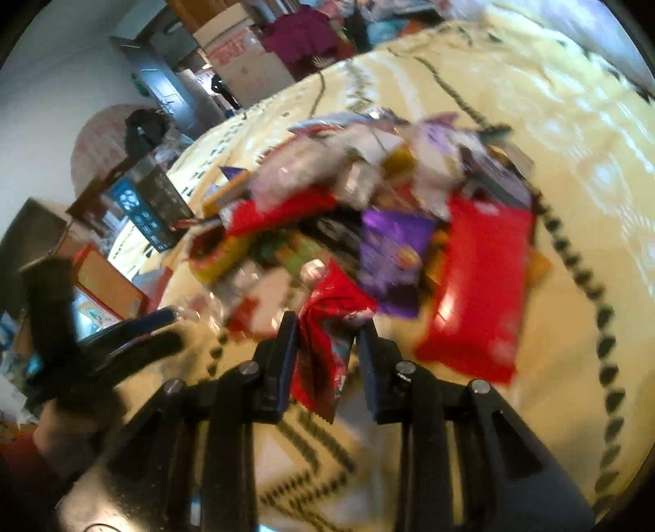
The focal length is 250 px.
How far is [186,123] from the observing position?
1.987 metres

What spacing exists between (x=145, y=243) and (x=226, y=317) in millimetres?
502

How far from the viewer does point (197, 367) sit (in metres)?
0.224

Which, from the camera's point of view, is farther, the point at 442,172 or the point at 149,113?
the point at 149,113

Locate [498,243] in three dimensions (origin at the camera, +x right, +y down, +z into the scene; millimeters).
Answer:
(119, -11, 140)

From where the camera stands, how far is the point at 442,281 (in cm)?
14.6

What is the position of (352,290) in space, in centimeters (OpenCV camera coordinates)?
(1.4, 1.4, 11.6)

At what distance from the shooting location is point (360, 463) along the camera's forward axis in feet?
0.376

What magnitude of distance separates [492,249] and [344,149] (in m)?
0.163

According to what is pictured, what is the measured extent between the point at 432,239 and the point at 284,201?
0.136m

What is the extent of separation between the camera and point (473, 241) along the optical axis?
14.7cm

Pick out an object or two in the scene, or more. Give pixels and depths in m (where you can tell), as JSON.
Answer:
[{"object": "red wrapper", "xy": [328, 327], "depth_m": 0.108}, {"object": "yellow bedspread", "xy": [573, 327]}]

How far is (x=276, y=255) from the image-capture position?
24.2 centimetres

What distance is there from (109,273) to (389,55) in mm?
1049

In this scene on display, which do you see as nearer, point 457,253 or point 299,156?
point 457,253

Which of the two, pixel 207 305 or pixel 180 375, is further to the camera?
pixel 207 305

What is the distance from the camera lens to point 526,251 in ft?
0.433

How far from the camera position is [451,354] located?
129 millimetres
